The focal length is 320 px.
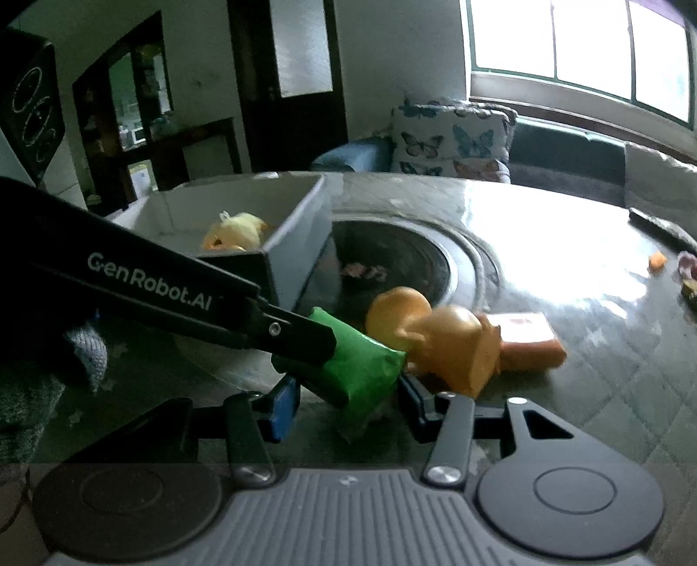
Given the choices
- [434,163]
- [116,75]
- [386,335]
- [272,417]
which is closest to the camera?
[272,417]

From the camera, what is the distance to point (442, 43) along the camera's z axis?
1353 millimetres

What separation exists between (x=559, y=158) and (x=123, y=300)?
6.282 ft

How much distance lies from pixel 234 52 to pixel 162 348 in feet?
8.293

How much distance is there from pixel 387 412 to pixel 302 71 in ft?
8.726

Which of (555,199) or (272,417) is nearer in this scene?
(272,417)

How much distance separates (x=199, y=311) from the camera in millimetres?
77

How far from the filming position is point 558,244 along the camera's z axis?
1.070 feet

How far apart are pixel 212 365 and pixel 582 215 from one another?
1.730 ft

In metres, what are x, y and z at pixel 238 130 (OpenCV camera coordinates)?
(-0.859, -1.336, 2.173)

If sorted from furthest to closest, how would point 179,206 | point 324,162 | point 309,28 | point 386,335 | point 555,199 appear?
point 309,28, point 324,162, point 555,199, point 179,206, point 386,335

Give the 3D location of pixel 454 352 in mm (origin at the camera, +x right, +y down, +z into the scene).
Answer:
(55, 26, 160)

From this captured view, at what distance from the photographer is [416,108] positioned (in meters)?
1.399

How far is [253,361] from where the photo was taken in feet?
0.742

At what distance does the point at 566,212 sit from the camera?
0.405 m

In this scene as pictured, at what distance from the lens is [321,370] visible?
0.136 meters

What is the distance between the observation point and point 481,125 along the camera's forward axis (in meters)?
1.293

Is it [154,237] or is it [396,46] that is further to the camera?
[396,46]

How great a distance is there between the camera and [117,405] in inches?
7.57

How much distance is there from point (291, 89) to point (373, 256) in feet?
8.182

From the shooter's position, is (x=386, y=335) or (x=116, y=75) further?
(x=116, y=75)

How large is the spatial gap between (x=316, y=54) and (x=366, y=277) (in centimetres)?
245.9

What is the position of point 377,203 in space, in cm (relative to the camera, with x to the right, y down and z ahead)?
(4.3, -14.4, 45.8)
